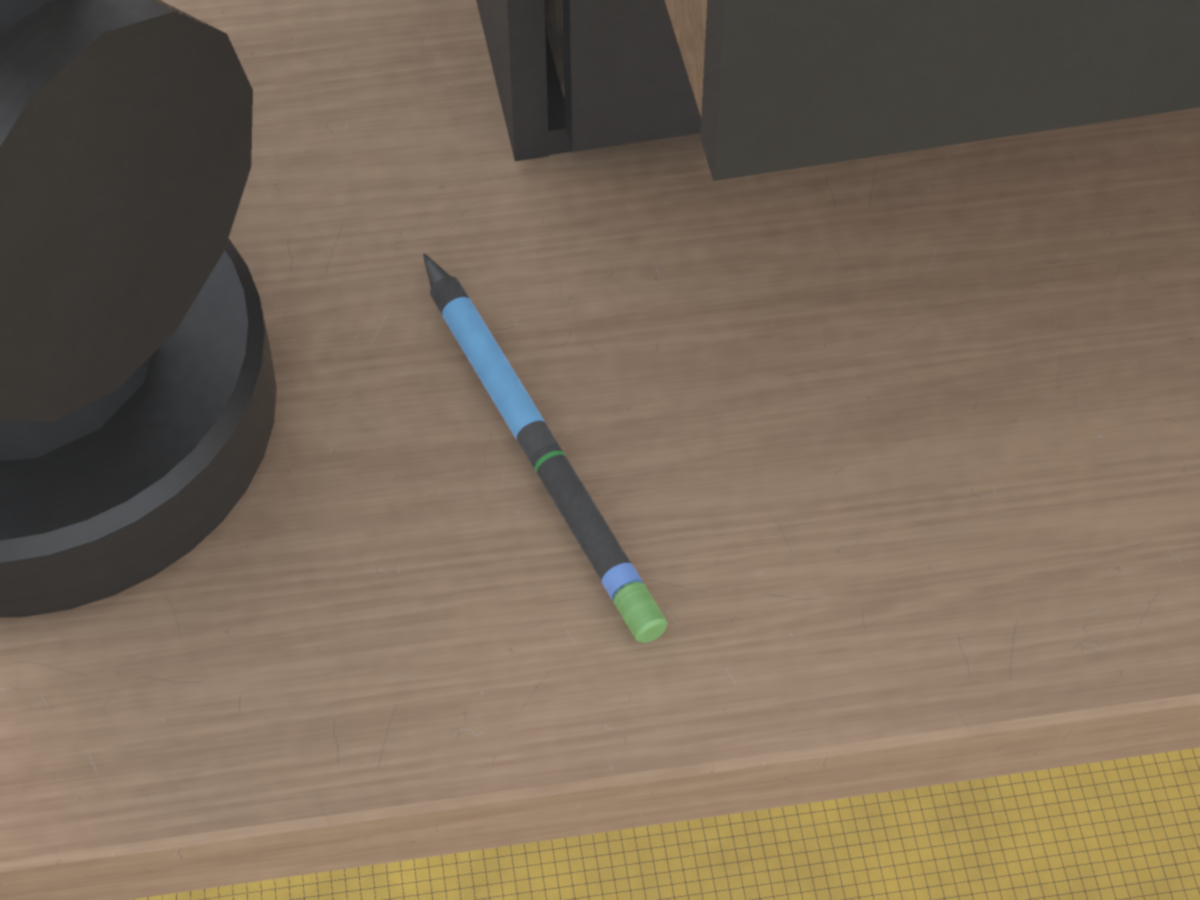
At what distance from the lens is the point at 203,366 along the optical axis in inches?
23.24

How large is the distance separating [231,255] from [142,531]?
3.48 inches

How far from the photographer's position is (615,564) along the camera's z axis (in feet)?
1.915

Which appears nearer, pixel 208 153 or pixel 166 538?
pixel 208 153

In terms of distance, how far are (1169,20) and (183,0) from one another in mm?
388

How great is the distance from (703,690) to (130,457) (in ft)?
0.530

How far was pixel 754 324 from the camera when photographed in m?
0.643

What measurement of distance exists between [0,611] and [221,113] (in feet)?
0.492

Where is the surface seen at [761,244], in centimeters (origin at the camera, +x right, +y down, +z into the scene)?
(4.9, -6.2, 66.1)

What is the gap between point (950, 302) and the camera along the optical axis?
64.8cm

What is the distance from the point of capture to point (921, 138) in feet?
1.460

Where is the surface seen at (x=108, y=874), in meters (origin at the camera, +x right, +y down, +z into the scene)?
(-0.125, 0.108, 0.556)

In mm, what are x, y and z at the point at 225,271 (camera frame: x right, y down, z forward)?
(-104, -50, 610)

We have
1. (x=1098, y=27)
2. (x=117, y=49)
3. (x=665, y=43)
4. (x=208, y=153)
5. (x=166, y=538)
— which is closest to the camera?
(x=1098, y=27)

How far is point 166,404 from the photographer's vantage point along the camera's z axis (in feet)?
1.913

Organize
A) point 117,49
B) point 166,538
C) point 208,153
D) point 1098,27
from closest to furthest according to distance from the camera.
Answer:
1. point 1098,27
2. point 117,49
3. point 208,153
4. point 166,538

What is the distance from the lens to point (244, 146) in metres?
0.542

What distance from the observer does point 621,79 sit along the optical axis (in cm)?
64.4

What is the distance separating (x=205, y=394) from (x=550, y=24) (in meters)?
0.179

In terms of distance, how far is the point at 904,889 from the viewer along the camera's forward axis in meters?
1.350

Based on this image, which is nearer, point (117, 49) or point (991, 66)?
point (991, 66)

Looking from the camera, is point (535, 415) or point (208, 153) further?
point (535, 415)

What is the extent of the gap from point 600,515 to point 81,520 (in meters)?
0.137
